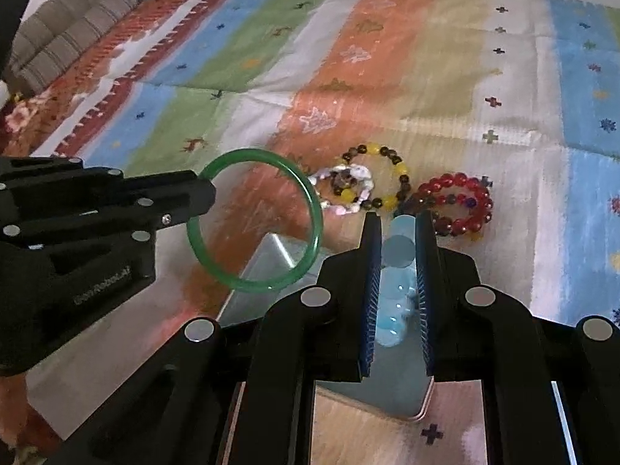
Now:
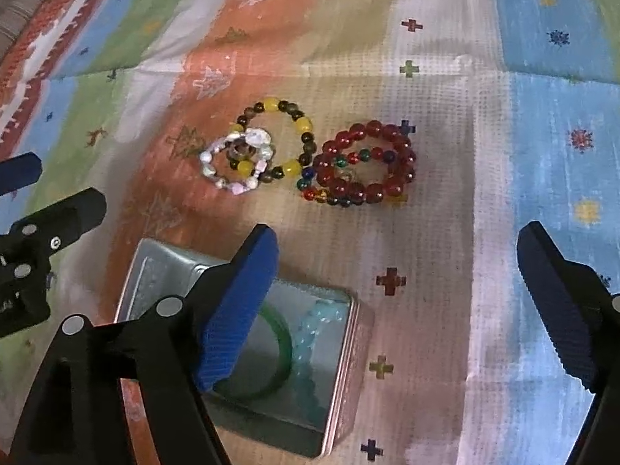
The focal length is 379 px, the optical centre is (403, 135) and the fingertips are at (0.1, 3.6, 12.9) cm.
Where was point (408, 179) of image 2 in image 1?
[486, 220]
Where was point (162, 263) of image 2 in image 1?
[271, 259]
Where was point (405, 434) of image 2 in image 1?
[465, 418]
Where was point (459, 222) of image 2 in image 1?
[522, 258]
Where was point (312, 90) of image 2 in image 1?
[408, 142]
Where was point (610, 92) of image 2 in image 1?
out of view
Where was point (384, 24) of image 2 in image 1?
[470, 98]
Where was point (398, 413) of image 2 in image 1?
[460, 402]
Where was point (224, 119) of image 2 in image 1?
[328, 154]
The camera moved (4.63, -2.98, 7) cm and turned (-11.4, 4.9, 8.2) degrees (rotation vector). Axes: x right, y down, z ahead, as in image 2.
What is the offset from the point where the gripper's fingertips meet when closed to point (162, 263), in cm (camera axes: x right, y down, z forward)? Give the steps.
Match in image 1: (271, 259)
Lens distortion: too large to triangulate
Depth by eye ≈ 19.4 cm
Right of the camera ≈ -15.3 cm
Down from the camera ≈ 8.1 cm
From the fingertips = (right, down, depth) − fingertips = (-15.3, 8.1, 19.4) − (0.1, 3.6, 12.9) = (-15.4, 4.5, 6.5) cm
If I closed now, would that point be between the fingertips? no
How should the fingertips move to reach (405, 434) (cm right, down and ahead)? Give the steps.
Match in image 1: (465, 418)
Lens distortion: noticeable, but triangulation still works here
Corrected for the turn = (465, 418) rotated by (11.4, -4.9, -8.2) degrees = (457, 304)
Parallax in y = 304 − 434 = -130 px
Pixels from centre = 304 − 135 = 169 px
Depth = (focal length × move down − pixels from centre × move ahead) / parallax = (379 × (-2.98) − 169 × 7) / (-130) = (-1129.42 − 1183) / (-130) = -2312.42 / (-130) = 17.8 cm
Right of the camera ≈ 0.1 cm
Down from the camera ≈ 18.2 cm
From the fingertips = (right, down, depth) − fingertips = (0.1, 18.2, 17.8) − (0.1, 3.6, 12.9) = (0.0, 14.6, 4.9) cm
If I closed now, would that point be between the fingertips? no
